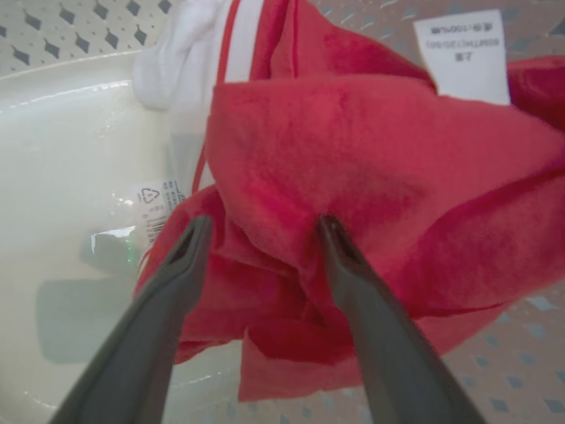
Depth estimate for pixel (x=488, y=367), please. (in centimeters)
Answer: 13.1 cm
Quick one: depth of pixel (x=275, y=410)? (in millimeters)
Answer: 148 mm
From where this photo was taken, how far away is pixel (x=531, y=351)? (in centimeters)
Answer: 12.2 cm
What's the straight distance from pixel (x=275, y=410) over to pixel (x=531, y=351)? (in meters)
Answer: 0.121 m
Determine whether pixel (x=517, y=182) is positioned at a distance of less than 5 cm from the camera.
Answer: no
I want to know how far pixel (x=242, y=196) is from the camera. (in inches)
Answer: 3.8 in
